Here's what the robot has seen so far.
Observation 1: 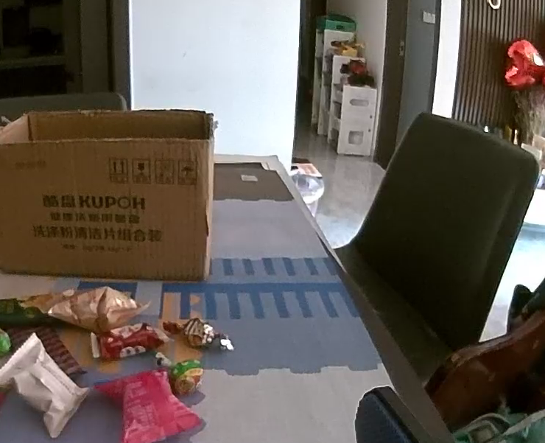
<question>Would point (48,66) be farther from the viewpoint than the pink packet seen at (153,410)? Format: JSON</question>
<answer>{"answer": true}</answer>
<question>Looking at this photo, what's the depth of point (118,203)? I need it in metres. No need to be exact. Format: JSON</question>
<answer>{"answer_m": 0.42}</answer>
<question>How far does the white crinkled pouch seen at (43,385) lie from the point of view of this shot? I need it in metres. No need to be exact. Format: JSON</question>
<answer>{"answer_m": 0.26}</answer>
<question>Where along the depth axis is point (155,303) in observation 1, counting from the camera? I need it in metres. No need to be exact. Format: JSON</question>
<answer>{"answer_m": 0.43}</answer>
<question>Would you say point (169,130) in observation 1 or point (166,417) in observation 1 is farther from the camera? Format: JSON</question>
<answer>{"answer": "point (169,130) in observation 1"}</answer>
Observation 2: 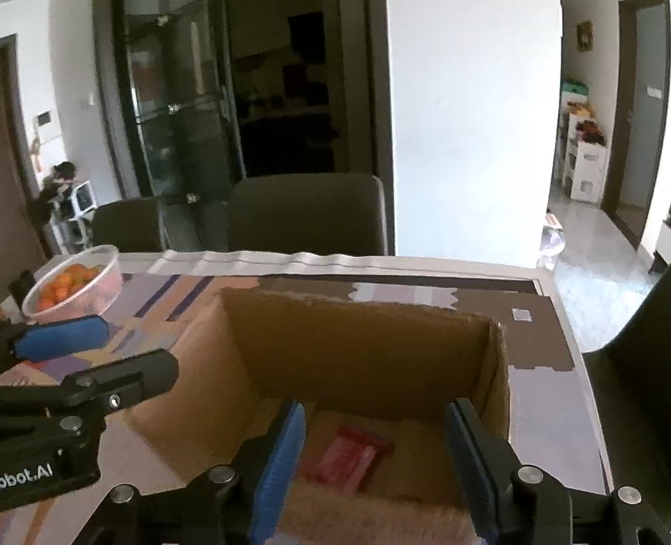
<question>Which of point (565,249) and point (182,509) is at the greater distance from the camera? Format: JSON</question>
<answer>{"answer": "point (565,249)"}</answer>
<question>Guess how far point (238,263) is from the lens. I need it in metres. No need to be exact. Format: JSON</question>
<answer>{"answer_m": 0.68}</answer>
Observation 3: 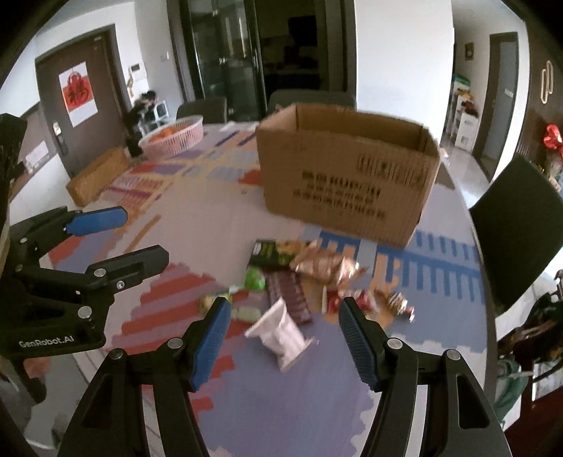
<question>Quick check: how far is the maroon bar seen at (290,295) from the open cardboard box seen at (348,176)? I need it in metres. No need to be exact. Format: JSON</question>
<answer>{"answer_m": 0.16}</answer>
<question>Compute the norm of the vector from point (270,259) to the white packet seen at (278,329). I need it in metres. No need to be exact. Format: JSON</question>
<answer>{"answer_m": 0.10}</answer>
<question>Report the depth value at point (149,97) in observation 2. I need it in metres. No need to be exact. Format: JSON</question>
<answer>{"answer_m": 1.56}</answer>
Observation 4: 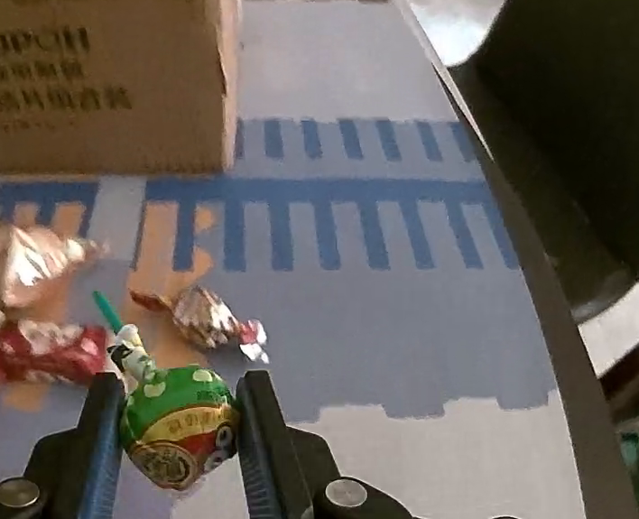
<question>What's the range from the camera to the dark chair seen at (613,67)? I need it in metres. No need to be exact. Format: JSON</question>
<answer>{"answer_m": 0.57}</answer>
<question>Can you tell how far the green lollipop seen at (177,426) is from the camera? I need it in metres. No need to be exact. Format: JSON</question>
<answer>{"answer_m": 0.10}</answer>
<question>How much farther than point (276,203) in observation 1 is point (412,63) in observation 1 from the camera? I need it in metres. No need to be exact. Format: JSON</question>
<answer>{"answer_m": 2.76}</answer>
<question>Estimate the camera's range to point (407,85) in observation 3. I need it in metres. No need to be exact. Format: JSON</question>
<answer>{"answer_m": 0.90}</answer>
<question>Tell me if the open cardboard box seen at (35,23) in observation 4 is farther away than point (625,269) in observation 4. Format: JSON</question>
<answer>{"answer": false}</answer>
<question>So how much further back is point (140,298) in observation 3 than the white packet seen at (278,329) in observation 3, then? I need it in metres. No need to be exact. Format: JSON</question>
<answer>{"answer_m": 0.07}</answer>
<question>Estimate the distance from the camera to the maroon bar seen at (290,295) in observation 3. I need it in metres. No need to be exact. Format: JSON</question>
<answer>{"answer_m": 0.25}</answer>
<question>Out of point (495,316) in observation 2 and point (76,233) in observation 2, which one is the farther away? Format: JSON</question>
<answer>{"answer": "point (76,233) in observation 2"}</answer>
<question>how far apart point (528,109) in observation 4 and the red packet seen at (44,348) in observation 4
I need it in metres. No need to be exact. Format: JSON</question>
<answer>{"answer_m": 0.70}</answer>
